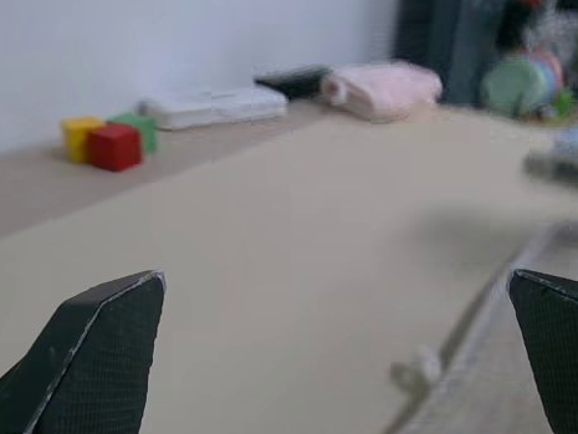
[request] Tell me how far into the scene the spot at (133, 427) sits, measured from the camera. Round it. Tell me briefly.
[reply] From where the picture was taken, the spot at (133, 427) is about 0.08 m away.
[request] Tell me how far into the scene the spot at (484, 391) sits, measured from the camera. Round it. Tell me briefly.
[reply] From where the picture was taken, the spot at (484, 391) is about 0.24 m away.
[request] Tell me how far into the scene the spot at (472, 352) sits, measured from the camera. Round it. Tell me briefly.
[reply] From where the picture was taken, the spot at (472, 352) is about 0.27 m away.
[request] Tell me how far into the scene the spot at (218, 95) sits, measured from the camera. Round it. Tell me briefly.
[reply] From where the picture was taken, the spot at (218, 95) is about 0.73 m away.
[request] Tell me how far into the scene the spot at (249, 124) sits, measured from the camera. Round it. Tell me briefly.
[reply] From where the picture was taken, the spot at (249, 124) is about 0.70 m away.
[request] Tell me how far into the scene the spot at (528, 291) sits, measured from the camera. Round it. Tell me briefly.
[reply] From where the picture was taken, the spot at (528, 291) is about 0.10 m away.
